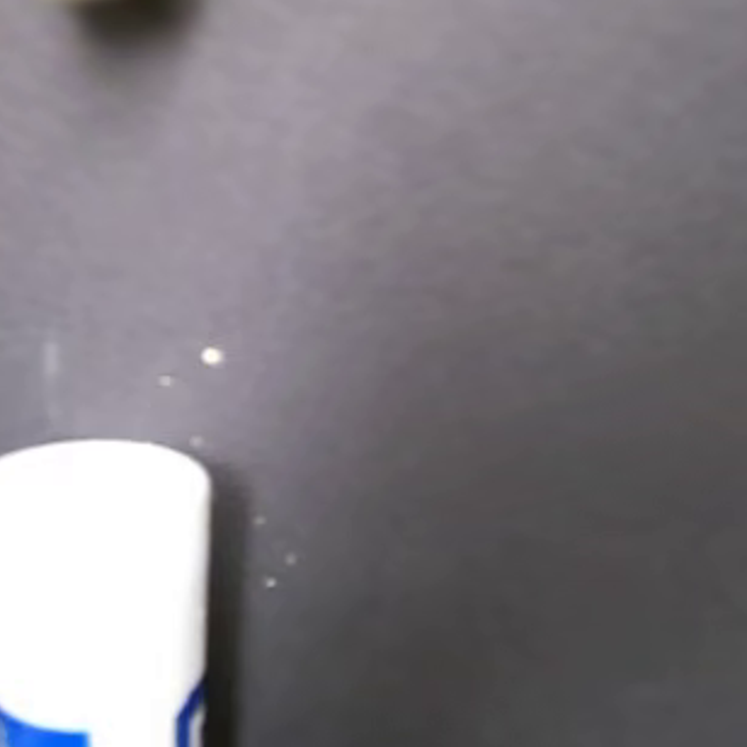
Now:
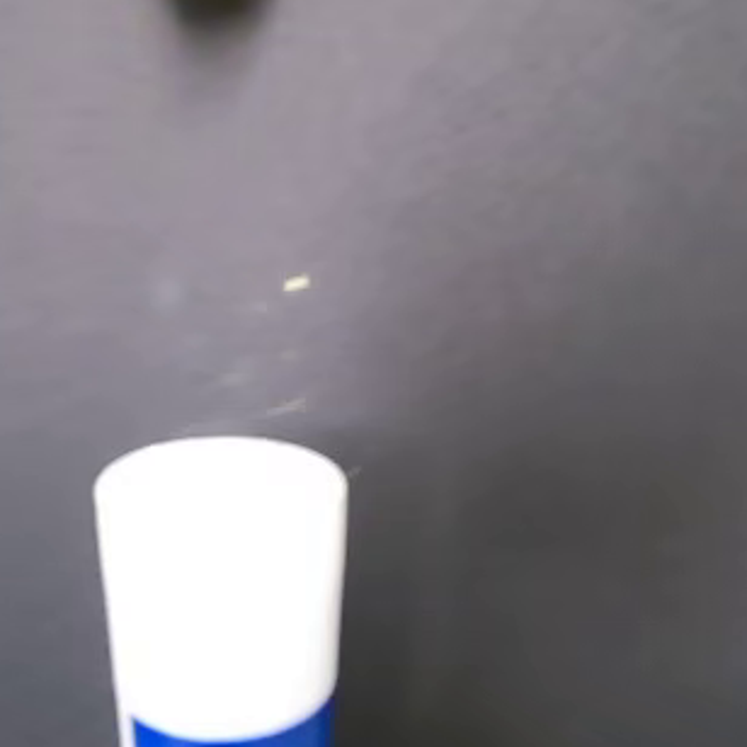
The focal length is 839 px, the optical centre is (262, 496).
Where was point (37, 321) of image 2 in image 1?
out of view
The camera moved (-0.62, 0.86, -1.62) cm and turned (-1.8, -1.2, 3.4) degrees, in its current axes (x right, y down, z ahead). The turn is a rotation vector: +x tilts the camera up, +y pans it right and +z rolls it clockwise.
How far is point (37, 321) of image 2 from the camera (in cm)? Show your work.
In image 1: out of view, so can't triangulate
Estimated depth ≈ 8.8 cm
